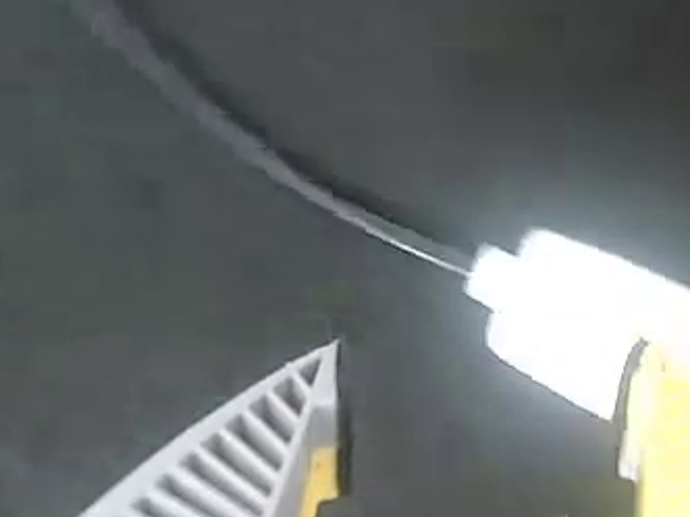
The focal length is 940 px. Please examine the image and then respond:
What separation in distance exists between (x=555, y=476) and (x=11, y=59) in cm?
14.7

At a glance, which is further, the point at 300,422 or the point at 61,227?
the point at 61,227

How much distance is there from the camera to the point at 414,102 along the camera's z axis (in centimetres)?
19.9

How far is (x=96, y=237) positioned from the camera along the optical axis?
0.210m

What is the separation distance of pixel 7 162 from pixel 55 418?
0.056 m

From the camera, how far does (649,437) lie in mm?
103

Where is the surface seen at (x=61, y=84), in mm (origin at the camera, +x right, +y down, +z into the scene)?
(-60, -37, 207)

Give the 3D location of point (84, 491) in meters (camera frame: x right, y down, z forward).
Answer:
(-0.057, 0.051, 0.216)

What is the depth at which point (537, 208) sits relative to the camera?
199 millimetres

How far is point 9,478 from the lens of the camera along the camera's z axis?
0.714ft

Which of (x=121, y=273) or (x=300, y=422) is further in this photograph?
(x=121, y=273)

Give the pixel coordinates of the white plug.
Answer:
[622, 324]

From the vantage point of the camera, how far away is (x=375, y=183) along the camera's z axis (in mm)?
202

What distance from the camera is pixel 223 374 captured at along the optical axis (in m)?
0.210

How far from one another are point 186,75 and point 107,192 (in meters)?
0.030

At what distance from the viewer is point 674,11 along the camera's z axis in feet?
0.628

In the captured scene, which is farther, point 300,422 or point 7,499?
point 7,499

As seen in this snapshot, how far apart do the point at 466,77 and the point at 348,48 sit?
0.026m

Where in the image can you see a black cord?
(198, 102)
